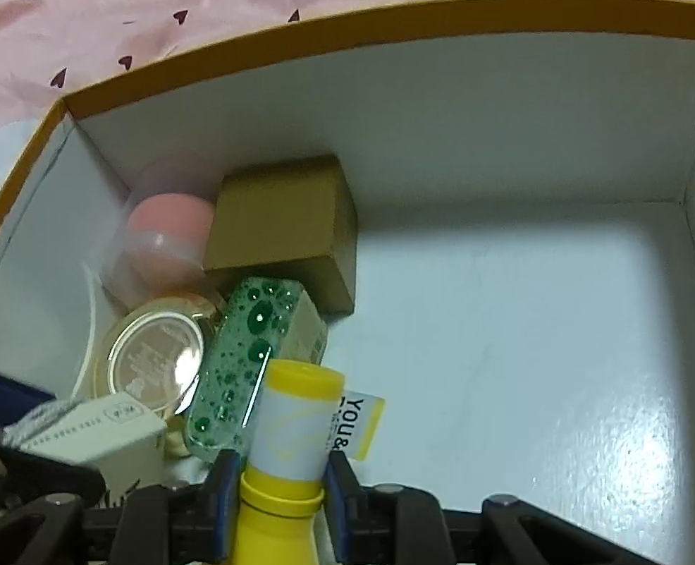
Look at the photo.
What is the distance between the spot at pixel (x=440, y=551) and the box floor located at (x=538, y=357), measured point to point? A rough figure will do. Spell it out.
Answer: sixteen centimetres
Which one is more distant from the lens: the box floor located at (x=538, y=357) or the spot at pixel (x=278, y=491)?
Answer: the box floor located at (x=538, y=357)
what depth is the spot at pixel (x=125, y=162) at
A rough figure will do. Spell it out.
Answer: twenty-six centimetres
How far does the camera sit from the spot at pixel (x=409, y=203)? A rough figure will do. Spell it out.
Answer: twenty-seven centimetres
